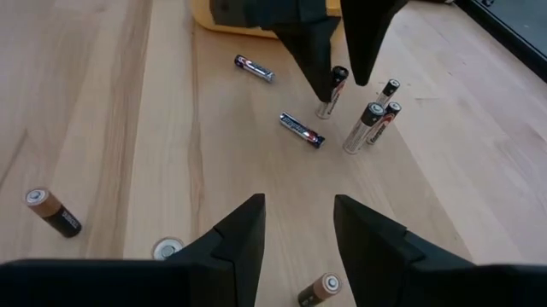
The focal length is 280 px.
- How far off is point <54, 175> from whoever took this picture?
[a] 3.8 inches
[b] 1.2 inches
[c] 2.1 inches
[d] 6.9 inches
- d
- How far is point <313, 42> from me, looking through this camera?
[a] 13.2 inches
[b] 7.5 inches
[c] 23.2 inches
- b
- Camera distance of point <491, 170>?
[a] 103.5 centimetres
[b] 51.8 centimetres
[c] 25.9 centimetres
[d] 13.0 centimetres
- c
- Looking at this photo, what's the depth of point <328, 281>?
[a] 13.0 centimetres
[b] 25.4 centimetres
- a
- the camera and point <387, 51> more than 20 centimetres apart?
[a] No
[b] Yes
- b
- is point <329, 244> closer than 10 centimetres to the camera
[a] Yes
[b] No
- b
